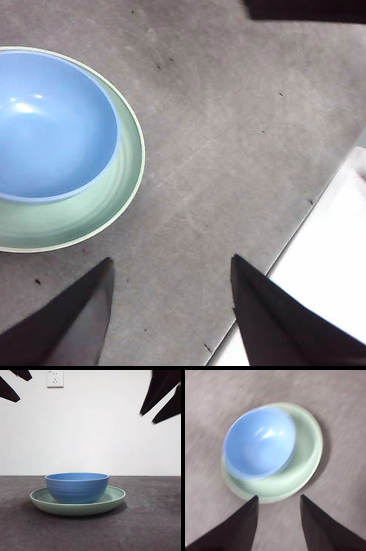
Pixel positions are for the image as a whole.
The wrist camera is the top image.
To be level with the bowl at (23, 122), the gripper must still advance 19.2 centimeters.
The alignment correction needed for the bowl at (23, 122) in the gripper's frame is 13.0 centimeters to the left and 1.6 centimeters up.
